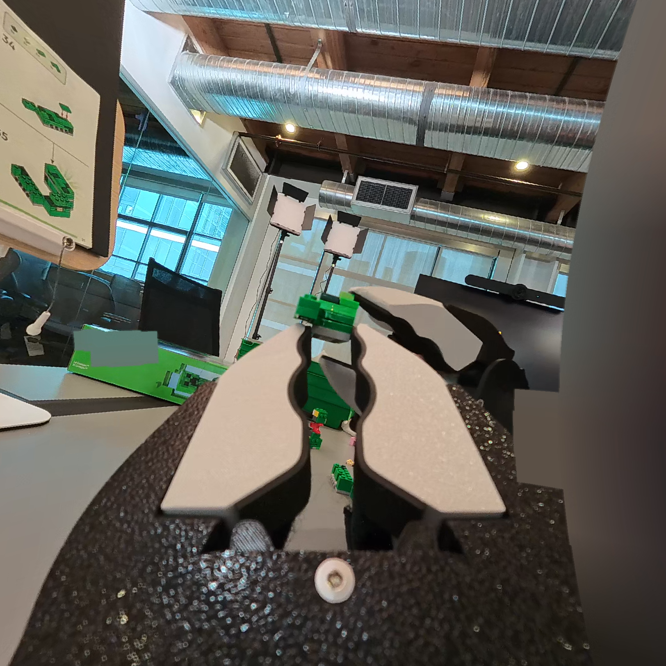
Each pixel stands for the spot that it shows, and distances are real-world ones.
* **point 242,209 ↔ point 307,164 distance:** 1.1 meters
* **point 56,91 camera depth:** 0.3 meters
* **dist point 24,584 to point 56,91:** 0.4 meters
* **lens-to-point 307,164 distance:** 4.6 meters
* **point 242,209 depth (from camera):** 4.4 meters
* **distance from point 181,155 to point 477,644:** 5.0 meters
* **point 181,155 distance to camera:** 4.1 meters
